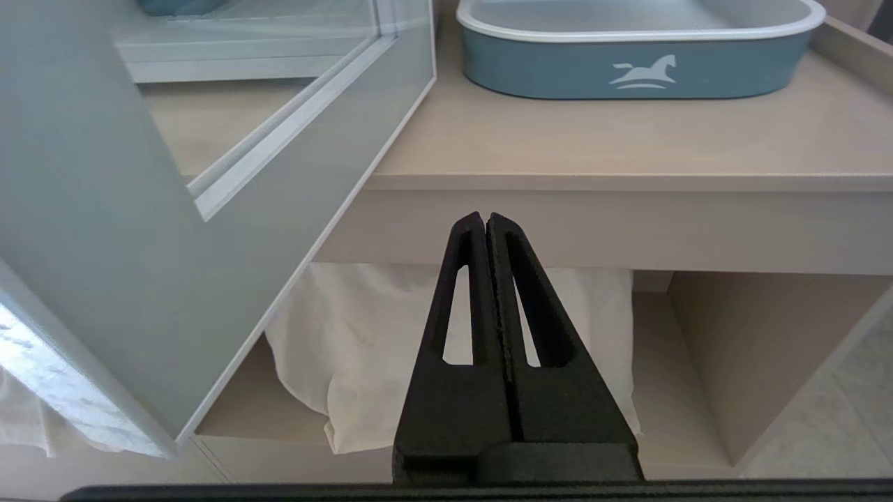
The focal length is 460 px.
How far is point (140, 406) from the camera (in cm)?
14.9
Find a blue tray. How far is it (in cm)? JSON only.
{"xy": [635, 63], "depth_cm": 39.9}
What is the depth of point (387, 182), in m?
0.35
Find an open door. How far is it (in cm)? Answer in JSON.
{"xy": [139, 245], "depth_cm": 14.5}
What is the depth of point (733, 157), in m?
0.34
